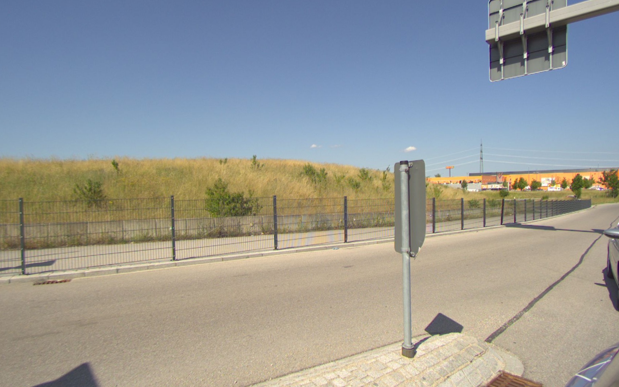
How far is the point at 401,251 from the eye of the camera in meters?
9.64

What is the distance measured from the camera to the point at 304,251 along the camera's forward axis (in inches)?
357

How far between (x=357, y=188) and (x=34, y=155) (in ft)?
74.8

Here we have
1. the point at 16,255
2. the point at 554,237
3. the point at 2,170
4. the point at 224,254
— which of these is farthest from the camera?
the point at 2,170

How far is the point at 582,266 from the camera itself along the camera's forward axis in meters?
7.98

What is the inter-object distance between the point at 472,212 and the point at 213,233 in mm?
22967

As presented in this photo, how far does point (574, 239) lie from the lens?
1341 cm

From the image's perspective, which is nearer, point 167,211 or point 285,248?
point 285,248

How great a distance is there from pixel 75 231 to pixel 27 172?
11.1 meters

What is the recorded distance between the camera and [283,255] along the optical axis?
8.47 metres

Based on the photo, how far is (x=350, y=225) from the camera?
17422 mm

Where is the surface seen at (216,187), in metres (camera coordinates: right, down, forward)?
(-4.17, -0.24, 15.91)

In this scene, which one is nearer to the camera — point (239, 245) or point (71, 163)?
point (239, 245)

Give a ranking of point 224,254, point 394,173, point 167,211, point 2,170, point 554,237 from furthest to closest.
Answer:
point 394,173 > point 2,170 > point 167,211 > point 554,237 > point 224,254

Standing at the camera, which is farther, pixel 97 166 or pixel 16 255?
pixel 97 166

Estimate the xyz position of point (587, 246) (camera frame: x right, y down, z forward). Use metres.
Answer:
(8.48, 1.57, 11.29)

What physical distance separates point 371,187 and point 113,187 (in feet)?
67.1

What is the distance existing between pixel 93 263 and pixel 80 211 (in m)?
7.88

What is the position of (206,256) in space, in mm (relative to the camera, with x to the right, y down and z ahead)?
(-2277, 1336, 7919)

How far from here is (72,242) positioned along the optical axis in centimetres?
1057

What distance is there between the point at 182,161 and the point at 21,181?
10.8 meters

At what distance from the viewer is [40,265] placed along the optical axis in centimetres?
738

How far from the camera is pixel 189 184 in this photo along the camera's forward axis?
2081 centimetres
